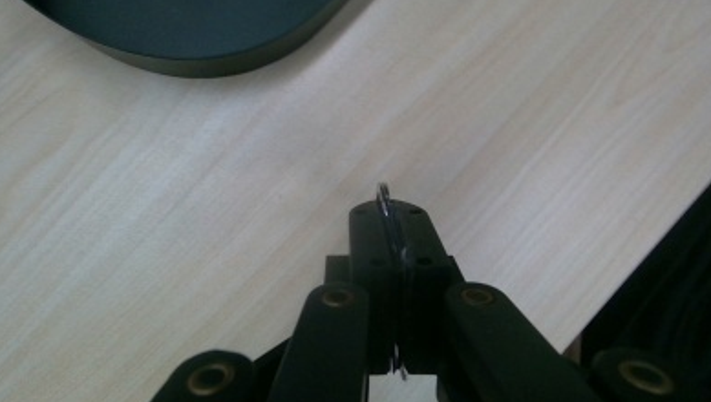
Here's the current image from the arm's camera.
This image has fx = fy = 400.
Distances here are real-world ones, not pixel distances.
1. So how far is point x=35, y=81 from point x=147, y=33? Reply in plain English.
The 3D distance between point x=35, y=81 and point x=147, y=33 comes to 4.7 centimetres.
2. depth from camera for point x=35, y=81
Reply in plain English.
In camera coordinates, point x=35, y=81 has a depth of 15.5 centimetres.
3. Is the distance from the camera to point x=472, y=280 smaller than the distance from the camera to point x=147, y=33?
No
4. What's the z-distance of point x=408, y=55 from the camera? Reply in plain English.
Judging by eye, point x=408, y=55 is 18.3 centimetres from the camera.
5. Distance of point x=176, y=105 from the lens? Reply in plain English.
Judging by eye, point x=176, y=105 is 16.6 centimetres from the camera.
